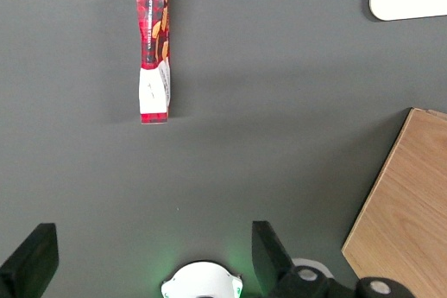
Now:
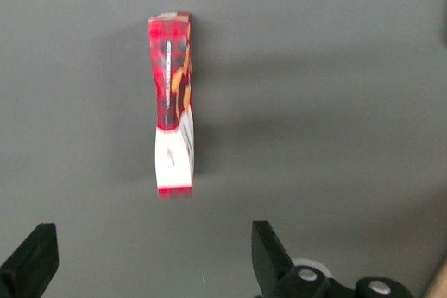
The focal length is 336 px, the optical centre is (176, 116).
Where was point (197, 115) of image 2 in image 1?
[173, 66]
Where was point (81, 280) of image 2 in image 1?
[77, 206]
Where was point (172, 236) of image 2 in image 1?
[152, 168]
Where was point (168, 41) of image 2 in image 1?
[150, 0]
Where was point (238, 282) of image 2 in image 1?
[205, 209]
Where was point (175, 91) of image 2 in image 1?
[155, 37]
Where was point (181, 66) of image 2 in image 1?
[160, 20]
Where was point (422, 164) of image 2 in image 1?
[348, 111]
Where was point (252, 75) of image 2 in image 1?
[217, 35]
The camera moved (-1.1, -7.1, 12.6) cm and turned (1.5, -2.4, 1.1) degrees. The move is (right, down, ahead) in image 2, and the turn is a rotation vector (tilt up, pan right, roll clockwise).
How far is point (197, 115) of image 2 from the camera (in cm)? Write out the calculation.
Match in image 1: (173, 66)
Lens distortion: small
With the camera's turn undone = (173, 66) rotated by (-1.5, 2.4, -1.1) degrees = (186, 75)
Parallax in y = 75 − 115 = -40 px
Pixels from centre = 75 − 116 = -41 px
Depth = (focal length × move down − pixels from centre × move ahead) / parallax = (336 × (-7.1) − (-41) × 12.6) / (-40) = (-2385.6 − (-516.6)) / (-40) = -1869 / (-40) = 46.7 cm
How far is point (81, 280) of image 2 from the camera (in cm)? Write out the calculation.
Match in image 1: (77, 206)
Lens distortion: small
With the camera's turn undone = (77, 206) rotated by (-1.5, 2.4, -1.1) degrees = (93, 216)
Parallax in y = 216 − 280 = -64 px
Pixels from centre = 216 − 116 = 100 px
Depth = (focal length × move down − pixels from centre × move ahead) / parallax = (336 × (-7.1) − 100 × 12.6) / (-64) = (-2385.6 − 1260) / (-64) = -3645.6 / (-64) = 57.0 cm
